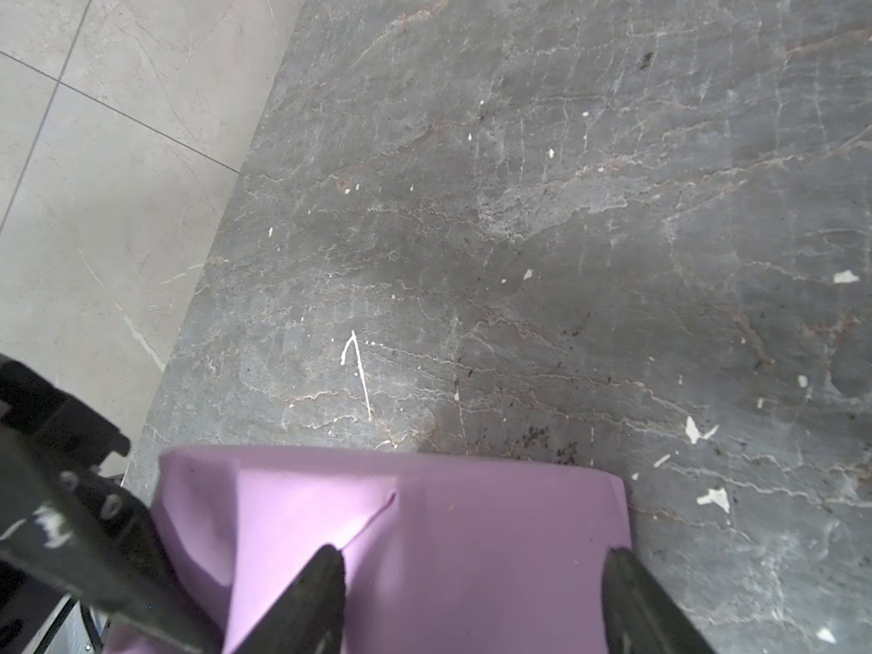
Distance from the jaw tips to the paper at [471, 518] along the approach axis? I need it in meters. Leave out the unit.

0.016

